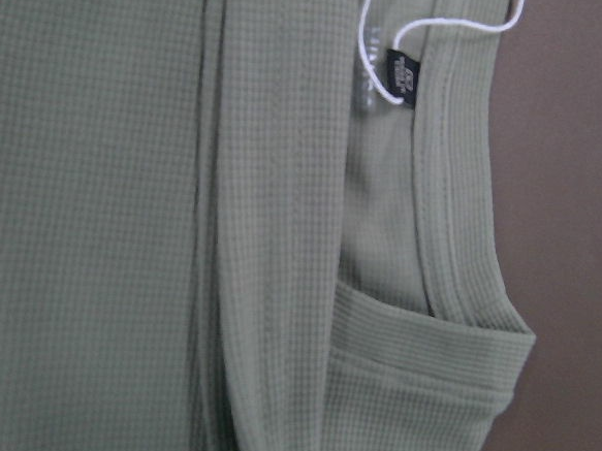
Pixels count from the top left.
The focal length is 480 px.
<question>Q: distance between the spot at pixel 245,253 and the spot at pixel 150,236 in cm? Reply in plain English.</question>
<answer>roughly 2.6 centimetres</answer>
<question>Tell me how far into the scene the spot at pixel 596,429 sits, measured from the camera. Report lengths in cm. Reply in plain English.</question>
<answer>The depth is 17.3 centimetres.</answer>
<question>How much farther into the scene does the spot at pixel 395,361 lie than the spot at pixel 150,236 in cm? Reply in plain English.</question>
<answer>Depth difference is 2.0 centimetres.</answer>
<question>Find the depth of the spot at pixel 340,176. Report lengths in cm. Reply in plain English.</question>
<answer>Estimated at 13.9 centimetres.</answer>
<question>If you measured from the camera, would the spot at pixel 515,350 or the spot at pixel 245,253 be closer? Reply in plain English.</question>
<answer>That's the spot at pixel 245,253.</answer>
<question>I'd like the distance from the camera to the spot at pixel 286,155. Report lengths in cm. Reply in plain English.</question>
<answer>Approximately 13.6 centimetres.</answer>
